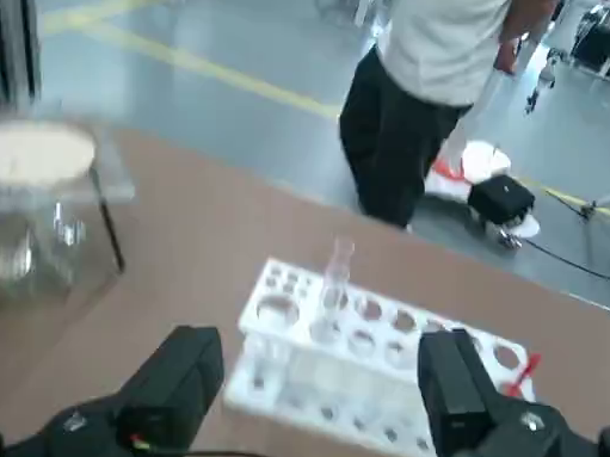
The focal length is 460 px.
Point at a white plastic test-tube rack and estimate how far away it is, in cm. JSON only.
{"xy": [345, 388], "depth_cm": 36.7}
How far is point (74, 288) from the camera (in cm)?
40.9
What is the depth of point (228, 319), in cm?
43.1
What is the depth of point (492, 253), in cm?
200.3
